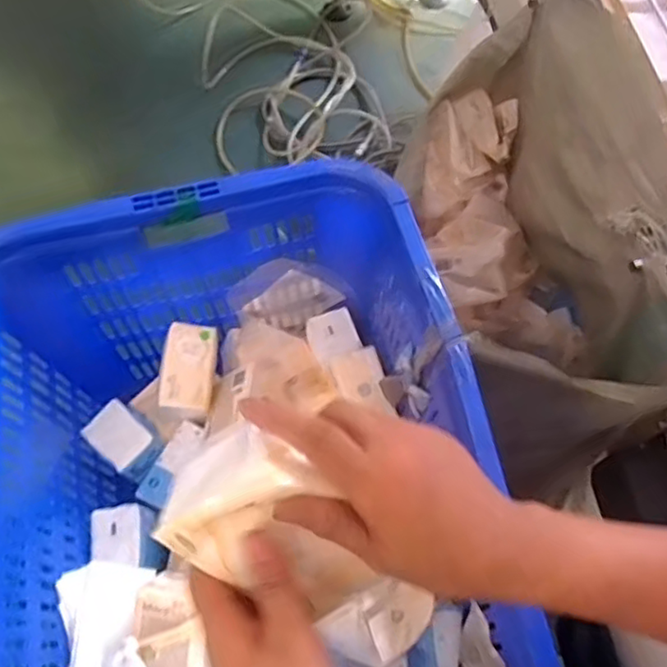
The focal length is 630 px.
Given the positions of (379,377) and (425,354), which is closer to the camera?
(425,354)

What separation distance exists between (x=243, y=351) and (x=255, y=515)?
60.5 cm

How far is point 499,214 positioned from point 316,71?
1.192m

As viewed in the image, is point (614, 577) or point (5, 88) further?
point (5, 88)

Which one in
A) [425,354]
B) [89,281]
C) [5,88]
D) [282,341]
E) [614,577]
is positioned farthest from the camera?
[5,88]

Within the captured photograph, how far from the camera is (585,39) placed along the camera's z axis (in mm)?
718

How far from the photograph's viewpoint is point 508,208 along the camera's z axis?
974mm

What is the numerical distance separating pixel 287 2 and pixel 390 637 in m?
2.014

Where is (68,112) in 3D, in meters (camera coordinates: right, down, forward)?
(-0.784, -0.653, 1.956)

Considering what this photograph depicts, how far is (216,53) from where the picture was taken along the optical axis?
1.851m

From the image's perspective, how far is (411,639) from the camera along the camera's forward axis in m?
0.595

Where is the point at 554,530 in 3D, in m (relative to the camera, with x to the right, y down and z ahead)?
(0.116, 0.103, 0.317)

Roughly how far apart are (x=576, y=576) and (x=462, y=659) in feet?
1.205

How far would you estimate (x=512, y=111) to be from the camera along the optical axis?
90.6 centimetres

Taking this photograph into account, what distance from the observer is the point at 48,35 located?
83.90 inches

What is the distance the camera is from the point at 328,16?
2.044 metres

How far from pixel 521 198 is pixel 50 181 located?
1424mm

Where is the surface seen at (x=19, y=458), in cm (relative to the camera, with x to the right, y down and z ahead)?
(-33.8, 13.6, 68.4)

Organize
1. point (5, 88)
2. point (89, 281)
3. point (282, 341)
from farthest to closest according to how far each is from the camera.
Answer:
point (5, 88) > point (282, 341) > point (89, 281)

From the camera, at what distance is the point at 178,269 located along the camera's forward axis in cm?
81.5

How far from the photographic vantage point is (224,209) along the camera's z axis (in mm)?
748

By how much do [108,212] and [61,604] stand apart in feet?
1.423

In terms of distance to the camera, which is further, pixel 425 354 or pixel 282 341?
pixel 282 341
